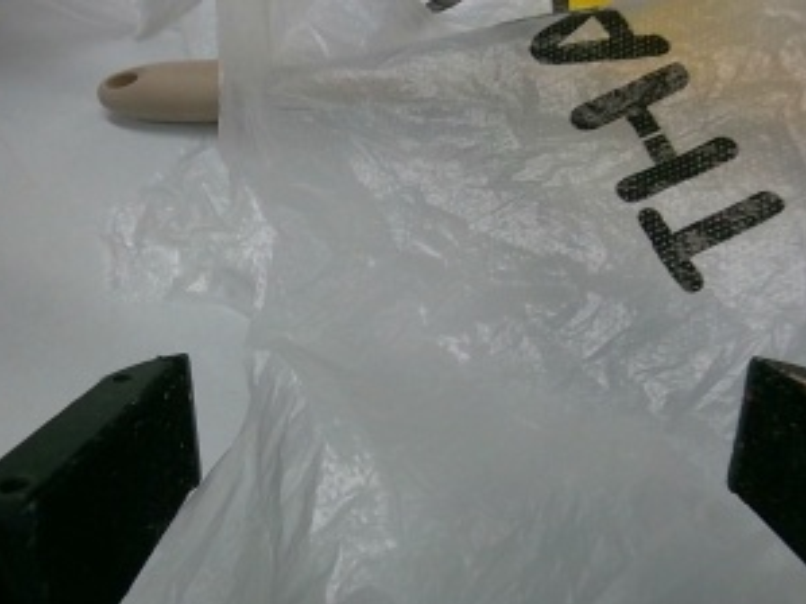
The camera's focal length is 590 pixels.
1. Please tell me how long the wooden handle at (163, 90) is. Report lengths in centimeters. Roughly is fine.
4 cm
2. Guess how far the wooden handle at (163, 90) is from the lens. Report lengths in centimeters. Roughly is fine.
21 cm
